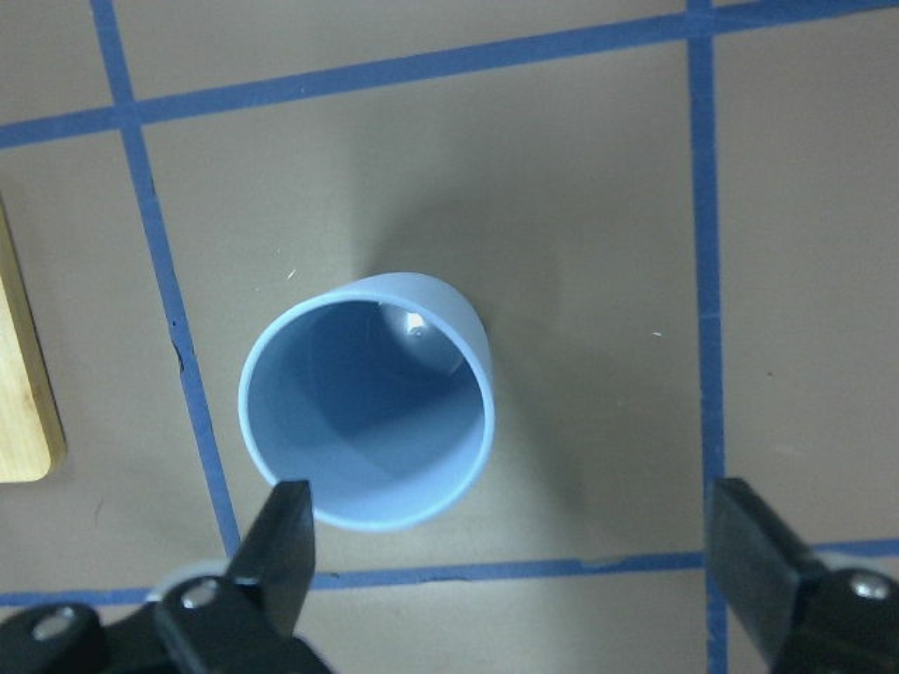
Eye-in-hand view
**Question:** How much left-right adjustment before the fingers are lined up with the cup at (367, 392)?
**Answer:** left by 55 millimeters

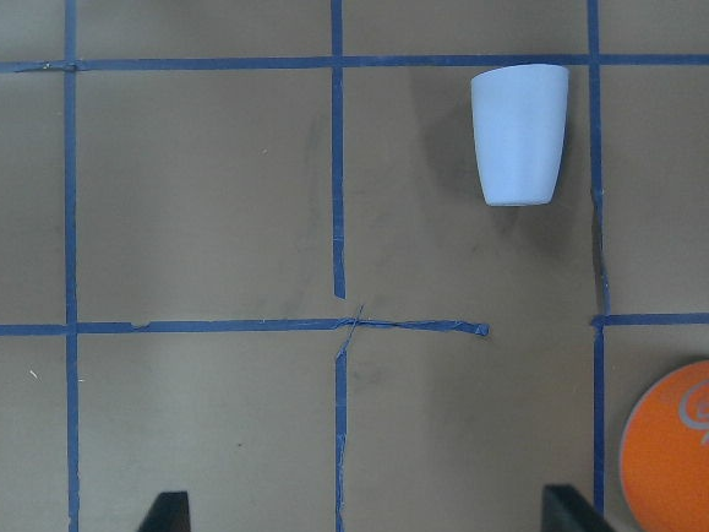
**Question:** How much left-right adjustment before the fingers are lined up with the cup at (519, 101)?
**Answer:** right by 143 millimeters

